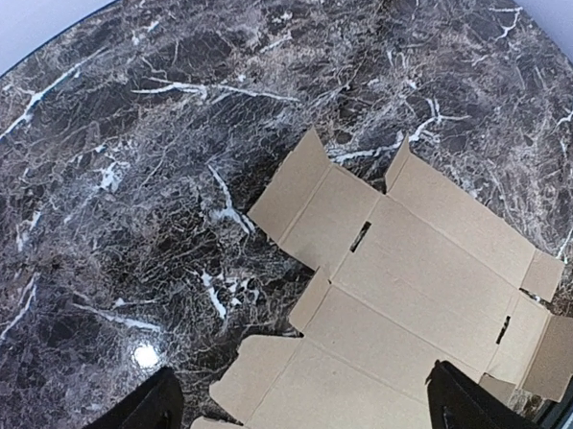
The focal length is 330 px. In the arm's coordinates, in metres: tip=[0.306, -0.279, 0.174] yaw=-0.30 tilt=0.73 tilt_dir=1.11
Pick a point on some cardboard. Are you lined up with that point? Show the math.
Cardboard: pixel (423, 274)
Going straight down, the gripper lands at: (276, 340)
Offset right in the picture ≈ 0.129 m
Offset up in the picture ≈ 0.050 m
Picture right, in the arm's axes = (cos(yaw), sin(yaw)) = (cos(-0.30), sin(-0.30)) = (0.955, -0.296)
Picture up, in the arm's axes = (-sin(yaw), cos(yaw)) = (0.296, 0.955)
Move = offset right × picture right + offset up × picture up = 0.129 × (0.955, -0.296) + 0.050 × (0.296, 0.955) = (0.138, 0.010) m
New position = tip + move = (0.306, -0.279) + (0.138, 0.010) = (0.444, -0.269) m
Length of the move = √(0.138² + 0.010²) = 0.138 m
Lined up (within 0.02 m)? 0.138 ≥ 0.02, so no
